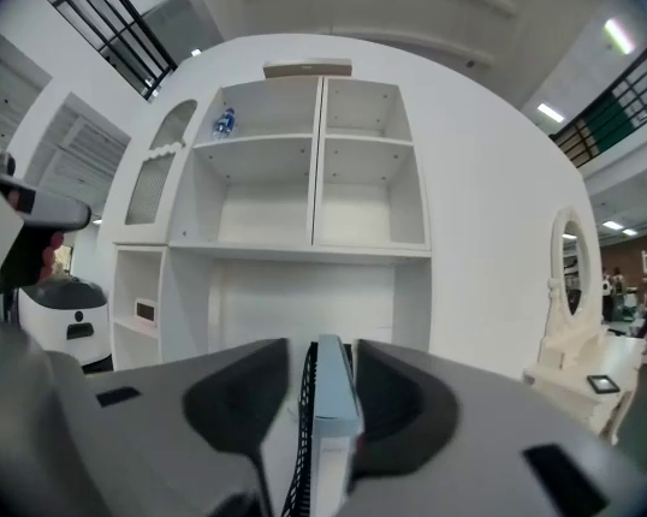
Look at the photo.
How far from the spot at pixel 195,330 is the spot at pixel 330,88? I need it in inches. 38.0in
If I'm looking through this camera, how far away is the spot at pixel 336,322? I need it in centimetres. 62.8cm
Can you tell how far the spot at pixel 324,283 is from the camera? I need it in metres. 0.646m
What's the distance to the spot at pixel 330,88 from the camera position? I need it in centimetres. 50.8cm
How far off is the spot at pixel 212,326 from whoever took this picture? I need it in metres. 0.644m
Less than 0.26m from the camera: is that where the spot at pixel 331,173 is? no
